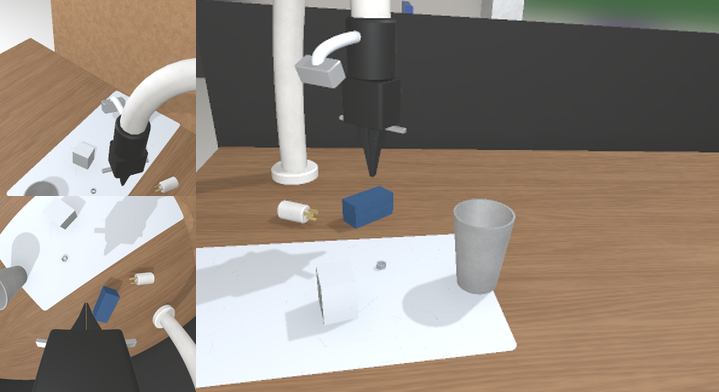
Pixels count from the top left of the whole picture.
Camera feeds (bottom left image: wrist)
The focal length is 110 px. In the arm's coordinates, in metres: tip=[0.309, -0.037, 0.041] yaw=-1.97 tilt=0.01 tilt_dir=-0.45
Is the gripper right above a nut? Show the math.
Nut: at (62, 259)
Where the gripper would land: (86, 281)
Error right in the picture ~ -0.055 m
Error up in the picture ~ 0.057 m
Picture right, in the arm's axes = (cos(yaw), sin(yaw)) = (cos(-1.97), sin(-1.97)) = (-0.389, -0.921)
Picture up, in the arm's axes = (-sin(yaw), cos(yaw)) = (0.921, -0.389)
Move = error right * picture right + error up * picture up = -0.055 * (-0.389, -0.921) + 0.057 * (0.921, -0.389) = (0.074, 0.028) m
Goal = tip + move = (0.309, -0.037) + (0.074, 0.028) = (0.383, -0.009) m
Length of the move = sqrt(0.074**2 + 0.028**2) = 0.079 m
Lined up (within 0.02 m)? 0.079 >= 0.02, so no
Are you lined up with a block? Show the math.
Block: at (105, 304)
Where the gripper would land: (86, 281)
Error right in the picture ~ 0.046 m
Error up in the picture ~ -0.041 m
Picture right, in the arm's axes = (cos(yaw), sin(yaw)) = (cos(-1.97), sin(-1.97)) = (-0.389, -0.921)
Picture up, in the arm's axes = (-sin(yaw), cos(yaw)) = (0.921, -0.389)
Move = error right * picture right + error up * picture up = 0.046 * (-0.389, -0.921) + (-0.041) * (0.921, -0.389) = (-0.056, -0.026) m
Goal = tip + move = (0.309, -0.037) + (-0.056, -0.026) = (0.253, -0.063) m
Length of the move = sqrt((-0.056)**2 + (-0.026)**2) = 0.062 m
Lined up (within 0.02 m)? 0.062 >= 0.02, so no
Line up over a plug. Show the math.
Plug: at (143, 278)
Where the gripper would land: (86, 281)
Error right in the picture ~ 0.137 m
Error up in the picture ~ 0.019 m
Picture right, in the arm's axes = (cos(yaw), sin(yaw)) = (cos(-1.97), sin(-1.97)) = (-0.389, -0.921)
Picture up, in the arm's axes = (-sin(yaw), cos(yaw)) = (0.921, -0.389)
Move = error right * picture right + error up * picture up = 0.137 * (-0.389, -0.921) + 0.019 * (0.921, -0.389) = (-0.036, -0.134) m
Goal = tip + move = (0.309, -0.037) + (-0.036, -0.134) = (0.273, -0.171) m
Length of the move = sqrt((-0.036)**2 + (-0.134)**2) = 0.139 m
Lined up already (within 0.02 m)? 0.139 >= 0.02, so no
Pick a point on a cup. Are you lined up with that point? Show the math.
Cup: at (9, 283)
Where the gripper would land: (86, 281)
Error right in the picture ~ -0.150 m
Error up in the picture ~ 0.032 m
Picture right, in the arm's axes = (cos(yaw), sin(yaw)) = (cos(-1.97), sin(-1.97)) = (-0.389, -0.921)
Picture up, in the arm's axes = (-sin(yaw), cos(yaw)) = (0.921, -0.389)
Move = error right * picture right + error up * picture up = -0.150 * (-0.389, -0.921) + 0.032 * (0.921, -0.389) = (0.088, 0.126) m
Goal = tip + move = (0.309, -0.037) + (0.088, 0.126) = (0.397, 0.089) m
Length of the move = sqrt(0.088**2 + 0.126**2) = 0.154 m
Lined up (within 0.02 m)? 0.154 >= 0.02, so no
